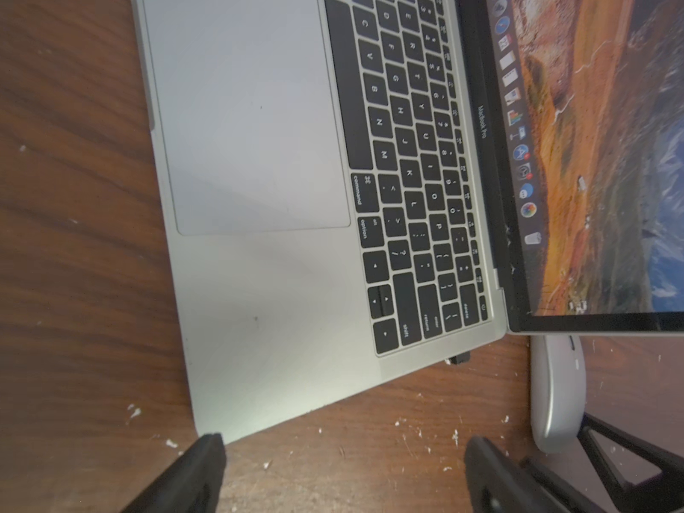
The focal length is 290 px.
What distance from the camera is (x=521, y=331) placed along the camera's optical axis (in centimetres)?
21.7

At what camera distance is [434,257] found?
0.683 feet

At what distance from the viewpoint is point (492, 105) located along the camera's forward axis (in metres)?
0.222

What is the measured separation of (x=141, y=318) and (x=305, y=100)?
0.137 m

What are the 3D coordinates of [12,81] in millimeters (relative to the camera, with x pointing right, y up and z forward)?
(-132, 65, 118)

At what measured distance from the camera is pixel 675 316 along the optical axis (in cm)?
16.0

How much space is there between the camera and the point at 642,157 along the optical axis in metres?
0.169

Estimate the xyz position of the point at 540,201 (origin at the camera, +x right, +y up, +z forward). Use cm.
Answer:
(13.9, 3.6, 20.4)

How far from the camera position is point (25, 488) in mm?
97

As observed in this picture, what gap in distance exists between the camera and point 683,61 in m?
0.158

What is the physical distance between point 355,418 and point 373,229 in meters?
0.109

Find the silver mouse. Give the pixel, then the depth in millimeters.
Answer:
(557, 390), 234 millimeters

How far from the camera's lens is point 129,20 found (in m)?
0.140

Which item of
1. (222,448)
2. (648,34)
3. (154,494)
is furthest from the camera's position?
(648,34)

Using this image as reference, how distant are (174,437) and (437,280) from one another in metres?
0.176

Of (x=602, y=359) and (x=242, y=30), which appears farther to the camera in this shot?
(x=602, y=359)

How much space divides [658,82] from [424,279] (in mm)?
163

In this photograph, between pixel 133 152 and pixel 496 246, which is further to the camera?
pixel 496 246

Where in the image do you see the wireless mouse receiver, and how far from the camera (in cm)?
(460, 358), 21.7 cm
